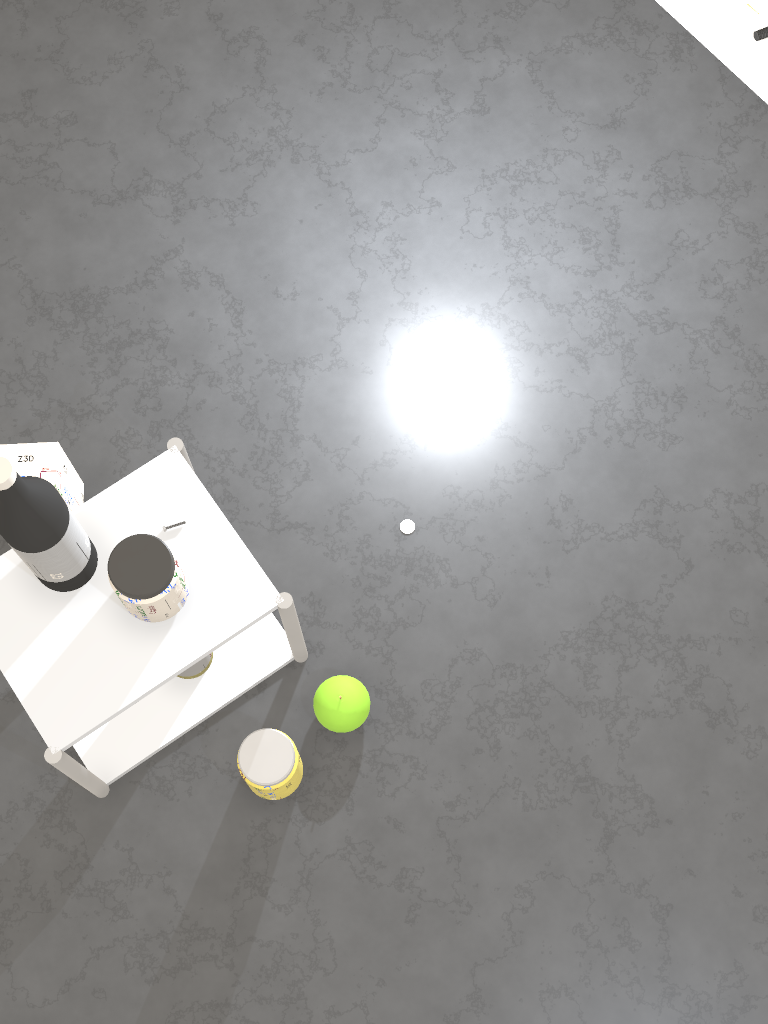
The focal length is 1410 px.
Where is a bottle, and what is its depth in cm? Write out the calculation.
Pixel: (44, 531)
Opposite edges: (11, 547), (64, 501)
Apparent size = √((64 - 11)² + (547 - 501)²) = 70 px
Real size ≈ 7.6 cm
Depth = focal length · real size / apparent size = 1410 · 7.6 / 70 = 153.1 cm
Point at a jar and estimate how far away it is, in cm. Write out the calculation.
Pixel: (270, 764)
Opposite edges: (243, 777), (297, 750)
Apparent size = √((297 - 243)² + (777 - 750)²) = 60 px
Real size ≈ 7.4 cm
Depth = focal length · real size / apparent size = 1410 · 7.4 / 60 = 173.9 cm
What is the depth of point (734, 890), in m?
1.811
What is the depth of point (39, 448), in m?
1.859
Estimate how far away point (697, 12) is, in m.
2.260
